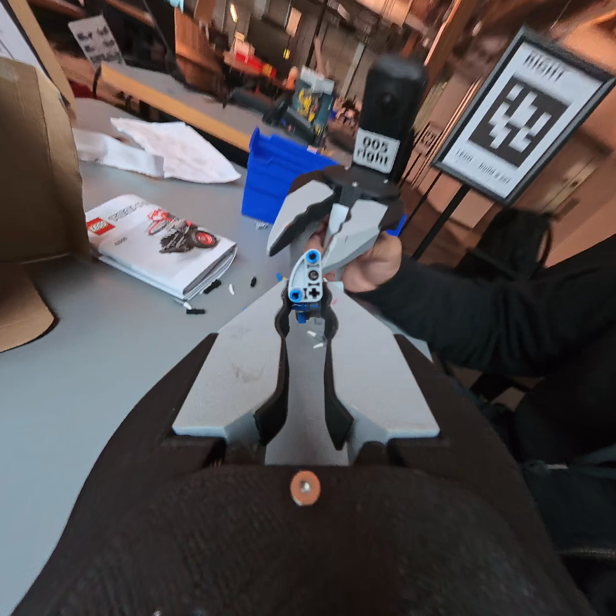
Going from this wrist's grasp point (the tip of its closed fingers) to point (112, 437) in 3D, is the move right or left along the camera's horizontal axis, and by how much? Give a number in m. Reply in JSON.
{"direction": "left", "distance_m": 0.047}

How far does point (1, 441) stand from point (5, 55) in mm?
347

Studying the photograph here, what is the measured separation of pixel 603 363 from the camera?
0.261 m

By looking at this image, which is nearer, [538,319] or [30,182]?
[30,182]

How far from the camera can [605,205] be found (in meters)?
3.800

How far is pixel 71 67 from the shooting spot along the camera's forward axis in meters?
2.444

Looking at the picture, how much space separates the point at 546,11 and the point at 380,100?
6.103 metres

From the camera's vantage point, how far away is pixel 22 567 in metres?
0.110

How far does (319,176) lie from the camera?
0.765 ft

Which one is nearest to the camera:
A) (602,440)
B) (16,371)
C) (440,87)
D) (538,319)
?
(16,371)

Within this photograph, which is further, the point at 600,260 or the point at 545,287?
the point at 600,260

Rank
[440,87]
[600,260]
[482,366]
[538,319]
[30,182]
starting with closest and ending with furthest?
[30,182] < [538,319] < [482,366] < [600,260] < [440,87]

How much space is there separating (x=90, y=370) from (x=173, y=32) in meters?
0.937

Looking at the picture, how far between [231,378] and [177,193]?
1.401 ft

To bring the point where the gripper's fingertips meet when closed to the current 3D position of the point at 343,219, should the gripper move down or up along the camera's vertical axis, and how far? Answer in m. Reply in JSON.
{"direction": "up", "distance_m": 0.065}

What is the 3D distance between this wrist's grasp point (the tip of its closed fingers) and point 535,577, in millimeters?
130

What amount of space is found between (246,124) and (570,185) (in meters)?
6.068

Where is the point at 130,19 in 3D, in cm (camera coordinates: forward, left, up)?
(236.8, 162.7, 264.7)

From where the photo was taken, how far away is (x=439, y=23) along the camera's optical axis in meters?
4.676

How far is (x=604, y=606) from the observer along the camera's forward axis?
191 mm

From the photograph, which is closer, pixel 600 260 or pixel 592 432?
pixel 592 432

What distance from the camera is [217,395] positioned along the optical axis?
0.237ft

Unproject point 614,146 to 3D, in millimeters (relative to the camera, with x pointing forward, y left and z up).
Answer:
(3981, -4727, 2493)

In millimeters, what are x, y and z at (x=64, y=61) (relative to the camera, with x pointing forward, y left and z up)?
(2487, 2342, 2373)

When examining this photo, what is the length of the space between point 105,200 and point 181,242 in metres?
0.139

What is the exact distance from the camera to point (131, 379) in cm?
18.1

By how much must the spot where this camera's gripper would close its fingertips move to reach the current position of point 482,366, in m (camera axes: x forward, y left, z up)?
(0.245, -0.268, -0.105)
